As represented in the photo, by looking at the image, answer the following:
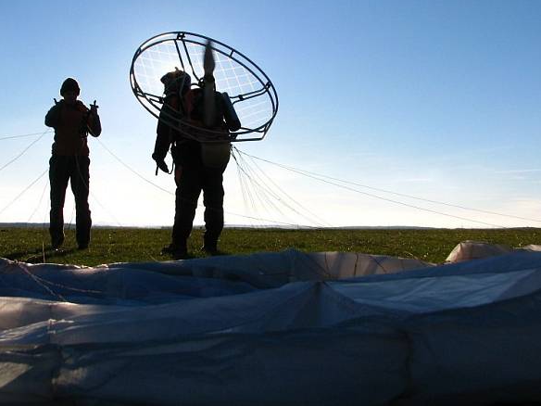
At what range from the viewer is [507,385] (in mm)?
2235

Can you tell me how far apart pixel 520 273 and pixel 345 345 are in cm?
124

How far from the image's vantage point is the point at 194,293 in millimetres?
4205

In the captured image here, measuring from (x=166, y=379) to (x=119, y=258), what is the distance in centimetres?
545

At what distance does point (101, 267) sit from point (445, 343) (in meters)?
2.83

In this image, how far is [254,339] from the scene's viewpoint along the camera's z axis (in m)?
2.08

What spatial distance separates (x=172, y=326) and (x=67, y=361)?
524 mm

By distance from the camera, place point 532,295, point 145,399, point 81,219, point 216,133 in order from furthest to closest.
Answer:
point 81,219
point 216,133
point 532,295
point 145,399

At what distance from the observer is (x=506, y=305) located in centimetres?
235

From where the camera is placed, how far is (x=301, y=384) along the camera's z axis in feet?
6.71

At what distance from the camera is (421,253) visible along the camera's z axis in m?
8.83

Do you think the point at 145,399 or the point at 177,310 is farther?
the point at 177,310

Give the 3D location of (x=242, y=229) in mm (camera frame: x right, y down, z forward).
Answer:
(-848, 788, 18967)

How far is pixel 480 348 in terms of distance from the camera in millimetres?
2215

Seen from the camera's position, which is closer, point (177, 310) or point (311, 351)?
point (311, 351)

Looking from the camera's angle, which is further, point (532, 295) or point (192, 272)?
point (192, 272)

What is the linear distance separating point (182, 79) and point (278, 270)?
3449mm

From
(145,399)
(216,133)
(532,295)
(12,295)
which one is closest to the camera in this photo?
(145,399)

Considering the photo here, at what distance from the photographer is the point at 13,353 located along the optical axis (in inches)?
78.0

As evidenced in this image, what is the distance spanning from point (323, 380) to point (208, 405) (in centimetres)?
38

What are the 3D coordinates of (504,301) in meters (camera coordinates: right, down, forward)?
(0.85, 0.36, 2.36)

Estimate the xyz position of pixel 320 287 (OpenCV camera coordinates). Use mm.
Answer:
(206, 354, 2672)

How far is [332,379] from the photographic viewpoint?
6.78 feet
